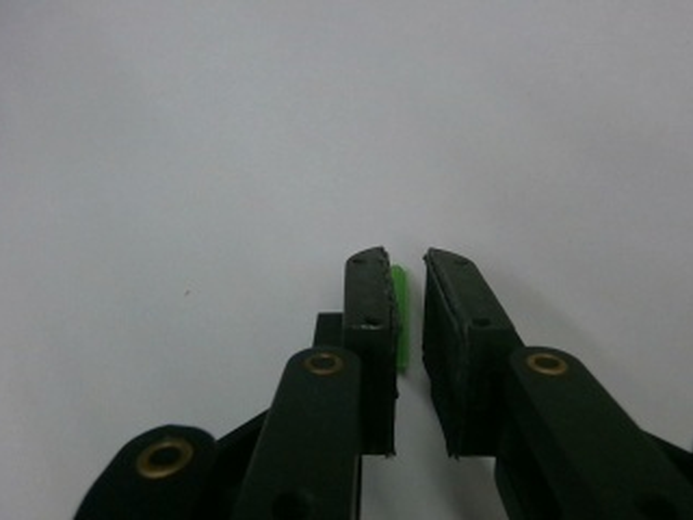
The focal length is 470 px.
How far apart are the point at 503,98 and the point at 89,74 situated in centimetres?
13.8

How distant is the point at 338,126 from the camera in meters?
0.141

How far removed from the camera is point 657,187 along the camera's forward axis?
0.120 meters

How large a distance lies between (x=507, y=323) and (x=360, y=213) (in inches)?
2.48

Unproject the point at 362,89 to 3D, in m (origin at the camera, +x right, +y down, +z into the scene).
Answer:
(0.005, -0.053, 0.146)

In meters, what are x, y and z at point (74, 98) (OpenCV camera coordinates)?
(-0.091, -0.054, 0.160)

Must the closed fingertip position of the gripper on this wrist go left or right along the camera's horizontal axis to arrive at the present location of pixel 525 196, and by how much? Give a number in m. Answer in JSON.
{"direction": "right", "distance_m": 0.035}

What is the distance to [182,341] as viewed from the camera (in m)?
0.121

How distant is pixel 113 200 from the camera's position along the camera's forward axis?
14.1 cm

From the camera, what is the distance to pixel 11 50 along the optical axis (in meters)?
0.173

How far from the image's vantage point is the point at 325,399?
63mm

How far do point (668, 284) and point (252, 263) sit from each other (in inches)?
4.11

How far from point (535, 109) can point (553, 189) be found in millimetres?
27

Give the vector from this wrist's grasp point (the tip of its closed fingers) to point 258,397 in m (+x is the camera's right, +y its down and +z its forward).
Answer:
(-0.034, 0.024, 0.001)

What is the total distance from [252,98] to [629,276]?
0.392ft

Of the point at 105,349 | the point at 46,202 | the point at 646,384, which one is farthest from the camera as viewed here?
the point at 46,202

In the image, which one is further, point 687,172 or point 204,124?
point 204,124

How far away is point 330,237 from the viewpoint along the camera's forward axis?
0.127 m

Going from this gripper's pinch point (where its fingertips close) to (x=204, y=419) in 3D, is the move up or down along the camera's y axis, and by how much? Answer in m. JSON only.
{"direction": "down", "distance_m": 0.029}

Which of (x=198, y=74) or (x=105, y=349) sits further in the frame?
(x=198, y=74)

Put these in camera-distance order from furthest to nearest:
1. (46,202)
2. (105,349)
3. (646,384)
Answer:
(46,202)
(105,349)
(646,384)

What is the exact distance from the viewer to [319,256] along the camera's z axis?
12.5 cm

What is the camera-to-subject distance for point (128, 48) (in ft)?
0.546

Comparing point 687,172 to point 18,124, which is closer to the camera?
point 687,172

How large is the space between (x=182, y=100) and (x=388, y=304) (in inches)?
4.36

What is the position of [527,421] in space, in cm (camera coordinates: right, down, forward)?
(2.4, 2.1, 6.1)

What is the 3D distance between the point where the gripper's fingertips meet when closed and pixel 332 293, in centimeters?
1.9
